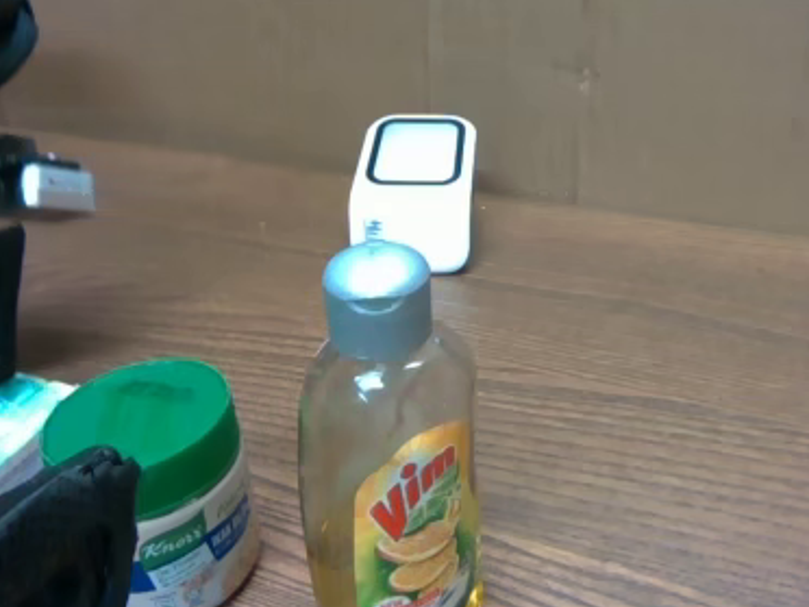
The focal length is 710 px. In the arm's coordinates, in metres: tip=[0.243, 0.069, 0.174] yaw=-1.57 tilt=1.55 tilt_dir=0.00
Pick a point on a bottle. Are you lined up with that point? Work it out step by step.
Bottle: at (390, 494)
Going straight down, the gripper lands: below the image
Offset right in the image ~ -0.035 m
Offset up in the image ~ 0.091 m
Image right, in the arm's axes = (cos(yaw), sin(yaw)) = (cos(-1.57), sin(-1.57)) = (0.001, -1.000)
Image up, in the arm's axes = (-sin(yaw), cos(yaw)) = (1.000, 0.001)
Move = offset right * image right + offset up * image up = -0.035 * (0.001, -1.000) + 0.091 * (1.000, 0.001) = (0.091, 0.035) m
Goal = tip + move = (0.243, 0.069) + (0.091, 0.035) = (0.334, 0.104) m
Distance to move = sqrt(0.091**2 + 0.035**2) = 0.097 m
Lined up (within 0.02 m)? 0.097 >= 0.02, so no
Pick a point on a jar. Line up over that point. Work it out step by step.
Jar: at (153, 412)
Going straight down, the gripper lands: below the image
Offset right in the image ~ -0.132 m
Offset up in the image ~ 0.136 m
Image right, in the arm's axes = (cos(yaw), sin(yaw)) = (cos(-1.57), sin(-1.57)) = (0.001, -1.000)
Image up, in the arm's axes = (-sin(yaw), cos(yaw)) = (1.000, 0.001)
Move = offset right * image right + offset up * image up = -0.132 * (0.001, -1.000) + 0.136 * (1.000, 0.001) = (0.136, 0.132) m
Goal = tip + move = (0.243, 0.069) + (0.136, 0.132) = (0.379, 0.201) m
Distance to move = sqrt(0.136**2 + 0.132**2) = 0.190 m
Lined up before the move (within 0.02 m)? 0.190 >= 0.02, so no
